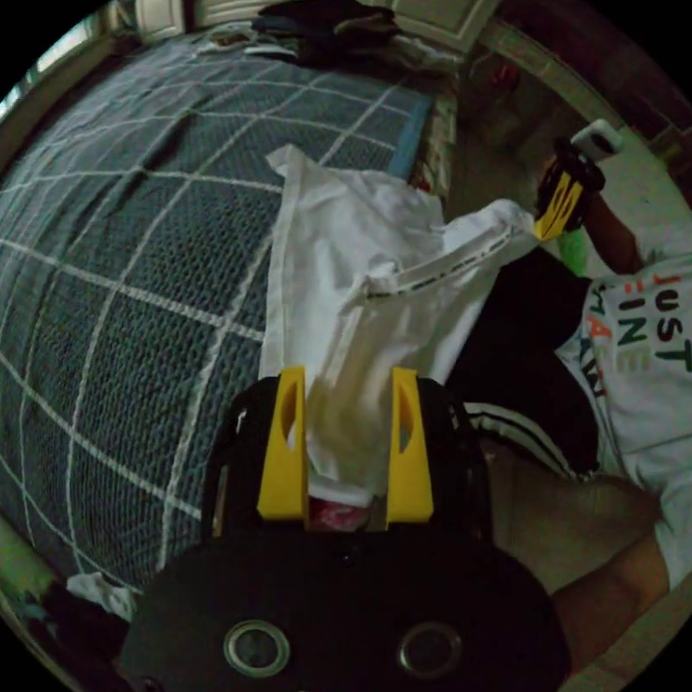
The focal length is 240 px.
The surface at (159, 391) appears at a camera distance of 20 cm.
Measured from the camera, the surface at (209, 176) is 26 cm away.
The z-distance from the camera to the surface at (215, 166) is 27 cm.
